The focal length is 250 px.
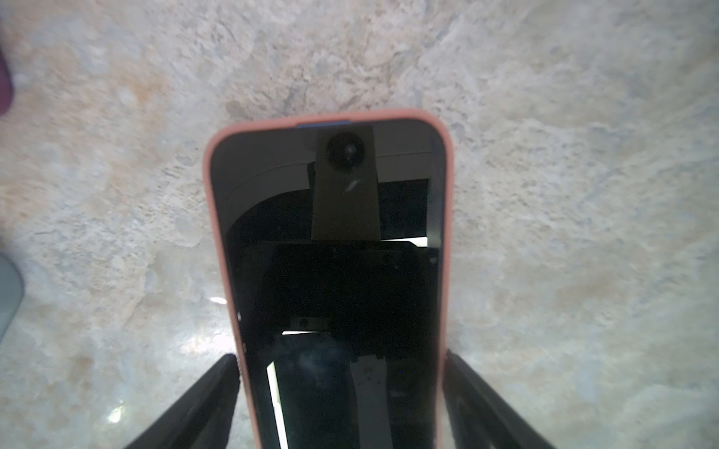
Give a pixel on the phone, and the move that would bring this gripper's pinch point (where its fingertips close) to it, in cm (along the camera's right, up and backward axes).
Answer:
(334, 272), offset (-0.1, 3.5, 0.9)

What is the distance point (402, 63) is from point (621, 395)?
0.508ft

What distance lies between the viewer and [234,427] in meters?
0.113

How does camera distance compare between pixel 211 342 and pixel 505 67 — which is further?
pixel 211 342

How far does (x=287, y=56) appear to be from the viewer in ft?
0.256

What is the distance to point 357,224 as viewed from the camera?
0.271 feet

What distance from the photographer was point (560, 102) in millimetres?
80

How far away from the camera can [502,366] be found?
104 mm

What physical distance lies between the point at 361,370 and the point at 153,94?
113 millimetres

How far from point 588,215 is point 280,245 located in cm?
10.8

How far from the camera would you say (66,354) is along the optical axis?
0.105 metres

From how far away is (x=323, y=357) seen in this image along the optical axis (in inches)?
3.60

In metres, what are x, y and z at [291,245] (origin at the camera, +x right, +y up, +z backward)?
(-0.017, -0.006, -0.083)

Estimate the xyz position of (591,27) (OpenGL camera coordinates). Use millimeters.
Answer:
(75, 55, -75)

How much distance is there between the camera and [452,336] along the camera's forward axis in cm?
10.1

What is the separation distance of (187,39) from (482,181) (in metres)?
0.104

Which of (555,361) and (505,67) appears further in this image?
(555,361)

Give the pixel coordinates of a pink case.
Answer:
(388, 116)
